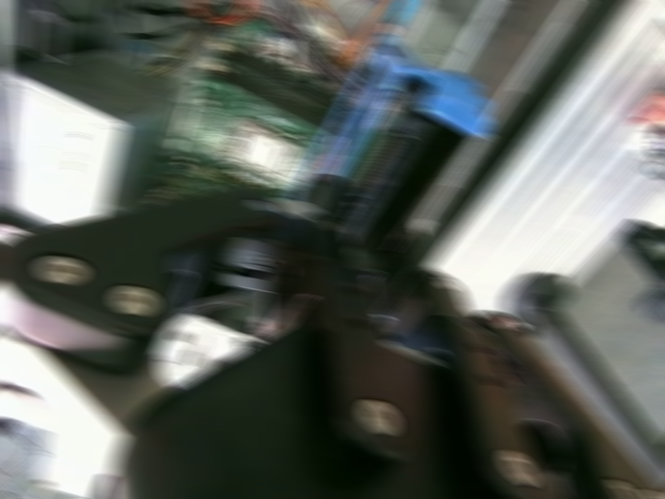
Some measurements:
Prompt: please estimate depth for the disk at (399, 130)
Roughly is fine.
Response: 131 mm

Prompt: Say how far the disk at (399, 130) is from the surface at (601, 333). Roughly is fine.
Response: 1875 mm

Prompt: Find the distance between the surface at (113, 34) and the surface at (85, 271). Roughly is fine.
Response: 435 mm

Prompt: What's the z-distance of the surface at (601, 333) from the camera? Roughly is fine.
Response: 1631 mm

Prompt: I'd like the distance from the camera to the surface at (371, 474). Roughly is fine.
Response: 63 mm

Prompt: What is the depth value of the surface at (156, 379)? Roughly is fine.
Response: 70 mm

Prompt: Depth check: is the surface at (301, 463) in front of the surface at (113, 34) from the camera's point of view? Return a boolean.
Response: true

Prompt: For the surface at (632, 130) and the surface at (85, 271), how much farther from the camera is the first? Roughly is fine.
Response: 369 mm

